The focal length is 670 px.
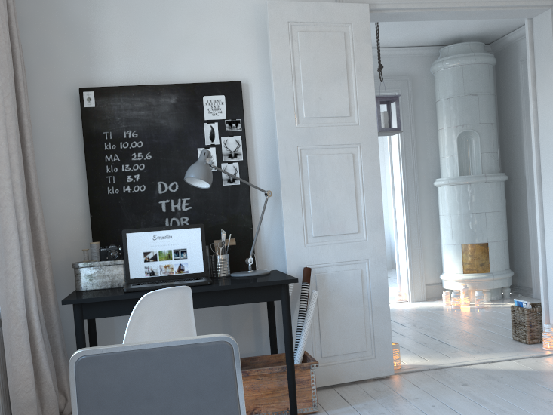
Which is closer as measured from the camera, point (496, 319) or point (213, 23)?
point (213, 23)

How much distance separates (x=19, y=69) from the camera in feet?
11.9

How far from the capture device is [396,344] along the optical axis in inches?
172

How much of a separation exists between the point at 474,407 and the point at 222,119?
7.12 ft

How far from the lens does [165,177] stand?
3993 millimetres

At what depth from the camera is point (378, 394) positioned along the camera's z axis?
3.85 meters

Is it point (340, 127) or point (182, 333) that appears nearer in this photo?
point (182, 333)

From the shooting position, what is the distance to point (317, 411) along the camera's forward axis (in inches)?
140

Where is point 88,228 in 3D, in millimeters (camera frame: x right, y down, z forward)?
(-1112, 124, 3966)

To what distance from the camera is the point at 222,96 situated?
160 inches

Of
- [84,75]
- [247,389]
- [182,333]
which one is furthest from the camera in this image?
[84,75]

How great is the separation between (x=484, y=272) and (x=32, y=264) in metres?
4.96

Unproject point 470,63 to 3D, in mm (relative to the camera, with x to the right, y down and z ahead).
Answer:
(2013, -1496, 7031)

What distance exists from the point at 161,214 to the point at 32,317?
104 cm

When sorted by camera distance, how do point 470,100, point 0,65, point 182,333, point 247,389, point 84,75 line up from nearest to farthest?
point 182,333 < point 0,65 < point 247,389 < point 84,75 < point 470,100

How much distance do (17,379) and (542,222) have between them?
11.8 feet

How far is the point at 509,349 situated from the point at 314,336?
161 cm

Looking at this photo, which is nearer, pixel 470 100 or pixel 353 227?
pixel 353 227

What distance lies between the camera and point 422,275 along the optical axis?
24.4ft

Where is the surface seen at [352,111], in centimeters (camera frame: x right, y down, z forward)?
(47, -59, 416)

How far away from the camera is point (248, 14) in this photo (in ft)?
13.6

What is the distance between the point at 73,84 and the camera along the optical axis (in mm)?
3975

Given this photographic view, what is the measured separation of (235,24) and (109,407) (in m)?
2.96
